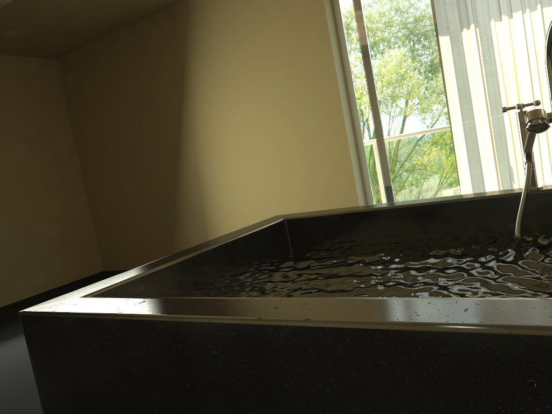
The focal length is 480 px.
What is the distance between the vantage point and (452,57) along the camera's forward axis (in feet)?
11.2

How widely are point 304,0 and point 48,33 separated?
2.70 m

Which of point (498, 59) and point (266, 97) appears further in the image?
point (266, 97)

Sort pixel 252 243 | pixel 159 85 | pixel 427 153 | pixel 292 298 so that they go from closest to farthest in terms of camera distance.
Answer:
1. pixel 292 298
2. pixel 252 243
3. pixel 427 153
4. pixel 159 85

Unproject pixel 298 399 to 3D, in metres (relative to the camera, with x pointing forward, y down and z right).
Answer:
(0.67, 0.28, 0.03)

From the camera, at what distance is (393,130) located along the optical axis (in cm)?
394

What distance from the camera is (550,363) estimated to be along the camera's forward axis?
49cm

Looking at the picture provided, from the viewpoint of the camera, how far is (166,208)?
5243mm

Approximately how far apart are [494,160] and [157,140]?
334 cm

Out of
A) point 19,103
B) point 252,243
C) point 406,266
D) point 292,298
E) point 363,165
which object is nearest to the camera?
point 292,298

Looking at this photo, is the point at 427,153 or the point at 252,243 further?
the point at 427,153

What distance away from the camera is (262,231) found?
1673 millimetres

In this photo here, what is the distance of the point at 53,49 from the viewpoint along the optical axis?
17.8 ft

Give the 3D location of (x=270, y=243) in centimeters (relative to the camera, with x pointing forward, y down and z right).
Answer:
(170, 16, -2)

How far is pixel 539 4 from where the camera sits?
10.2 feet

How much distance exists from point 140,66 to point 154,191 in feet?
4.44

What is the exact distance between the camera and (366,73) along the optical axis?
3.98 meters

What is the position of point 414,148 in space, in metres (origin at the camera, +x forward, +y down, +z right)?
(3.88, -0.42, 1.12)

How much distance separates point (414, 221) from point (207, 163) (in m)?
3.51

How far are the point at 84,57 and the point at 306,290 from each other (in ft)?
17.2

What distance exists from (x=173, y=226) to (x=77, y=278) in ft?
4.88

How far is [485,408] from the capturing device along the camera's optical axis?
0.53 m

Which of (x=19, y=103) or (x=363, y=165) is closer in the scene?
(x=363, y=165)
